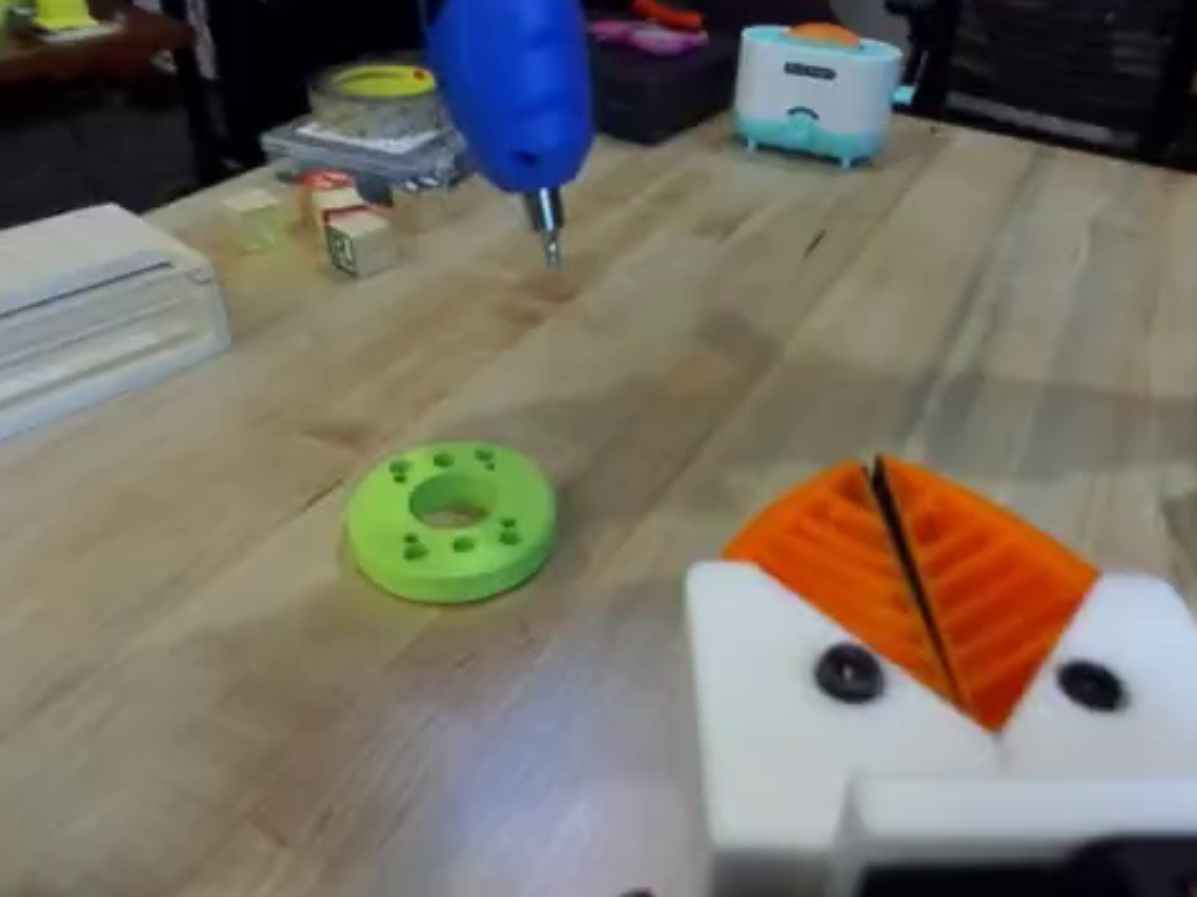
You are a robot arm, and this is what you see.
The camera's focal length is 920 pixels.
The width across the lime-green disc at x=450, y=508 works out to 8.6 cm.
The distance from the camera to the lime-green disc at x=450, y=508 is 41.7 cm.
